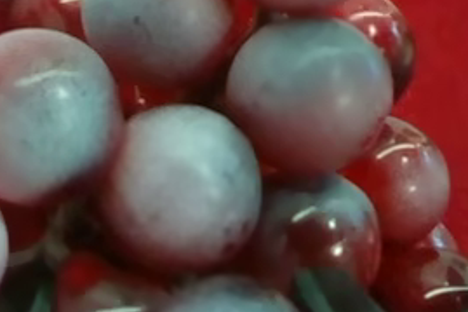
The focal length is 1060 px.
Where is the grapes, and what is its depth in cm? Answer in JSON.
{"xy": [141, 150], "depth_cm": 11.0}
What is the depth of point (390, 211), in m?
0.13
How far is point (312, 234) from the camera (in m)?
0.11
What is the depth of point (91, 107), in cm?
10.7
